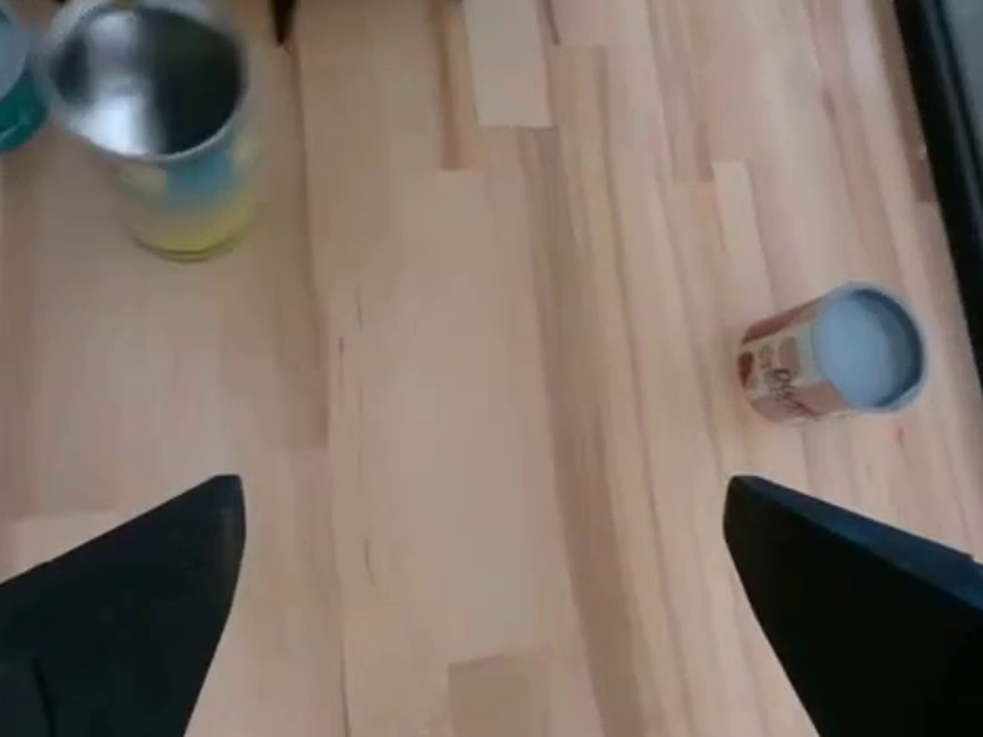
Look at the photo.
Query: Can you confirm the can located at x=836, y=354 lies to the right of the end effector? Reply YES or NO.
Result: YES
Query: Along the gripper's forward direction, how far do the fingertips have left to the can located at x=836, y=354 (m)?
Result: Close to 0.211 m.
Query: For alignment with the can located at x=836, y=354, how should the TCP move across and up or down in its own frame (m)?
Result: The gripper should go 0.182 m right and 0.044 m down.
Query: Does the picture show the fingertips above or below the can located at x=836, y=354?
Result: The fingertips appear below the can located at x=836, y=354 in the picture.
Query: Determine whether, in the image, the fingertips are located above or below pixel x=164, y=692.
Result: The fingertips appear above pixel x=164, y=692 in the image.
